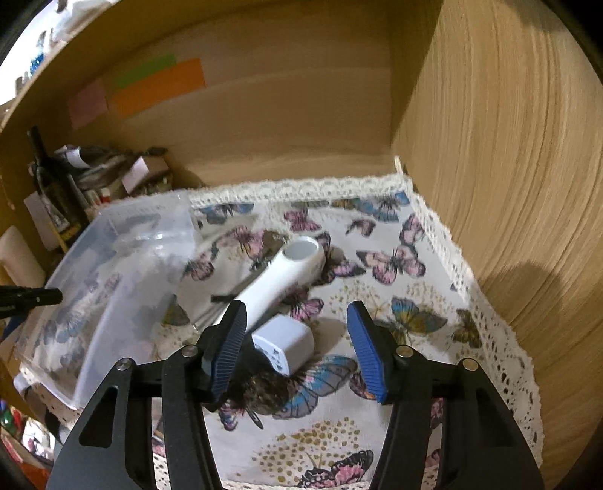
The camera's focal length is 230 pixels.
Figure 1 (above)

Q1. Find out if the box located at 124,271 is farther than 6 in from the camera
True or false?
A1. true

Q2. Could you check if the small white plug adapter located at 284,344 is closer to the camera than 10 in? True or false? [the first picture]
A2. true

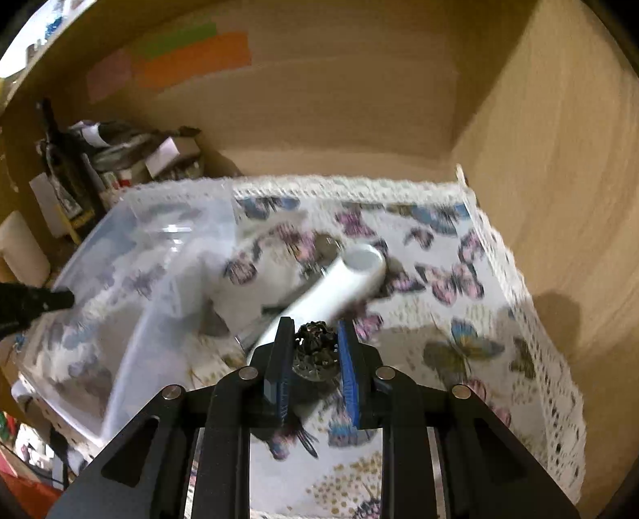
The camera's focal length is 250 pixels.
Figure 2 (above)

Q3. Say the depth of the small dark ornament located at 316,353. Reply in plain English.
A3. It's about 4.4 in away.

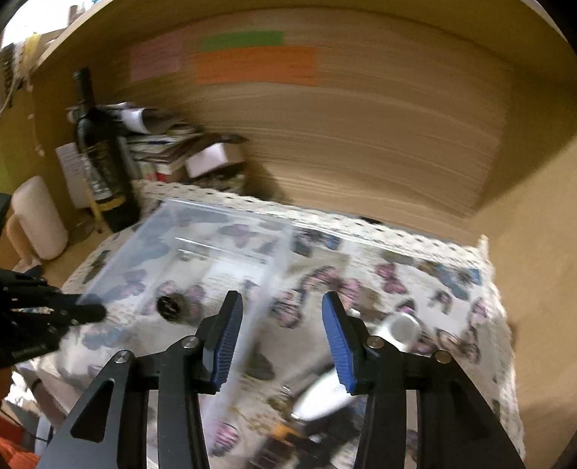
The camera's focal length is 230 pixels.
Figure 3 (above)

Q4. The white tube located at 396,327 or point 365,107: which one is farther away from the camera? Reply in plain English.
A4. Point 365,107 is further away.

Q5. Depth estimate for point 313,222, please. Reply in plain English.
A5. It's about 13.3 in away.

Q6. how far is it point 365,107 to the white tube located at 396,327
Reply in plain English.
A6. They're about 11.4 in apart.

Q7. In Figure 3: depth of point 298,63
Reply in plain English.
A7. Its depth is about 10.8 in.

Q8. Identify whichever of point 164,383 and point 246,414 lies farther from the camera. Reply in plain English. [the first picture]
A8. Point 246,414 is more distant.

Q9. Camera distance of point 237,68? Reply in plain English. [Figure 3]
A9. That's 11.6 in.

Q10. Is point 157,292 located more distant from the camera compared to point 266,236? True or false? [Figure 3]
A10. false

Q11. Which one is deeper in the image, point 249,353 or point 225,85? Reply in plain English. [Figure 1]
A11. That would be point 225,85.

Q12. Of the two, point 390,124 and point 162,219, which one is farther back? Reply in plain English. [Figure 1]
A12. Point 390,124 is deeper.

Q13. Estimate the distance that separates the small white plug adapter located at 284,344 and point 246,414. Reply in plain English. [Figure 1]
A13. 2.5 in or so.

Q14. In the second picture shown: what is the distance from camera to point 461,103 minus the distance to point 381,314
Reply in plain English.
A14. It's 2.6 in deeper.

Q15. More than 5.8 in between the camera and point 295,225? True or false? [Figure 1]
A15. true

